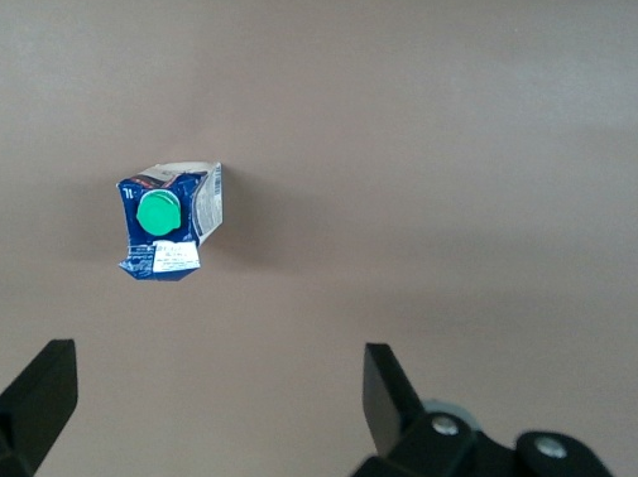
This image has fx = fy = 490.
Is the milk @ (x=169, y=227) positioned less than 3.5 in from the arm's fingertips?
nope

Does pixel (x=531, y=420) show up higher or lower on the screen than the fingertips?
lower

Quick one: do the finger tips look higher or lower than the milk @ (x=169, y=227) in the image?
lower

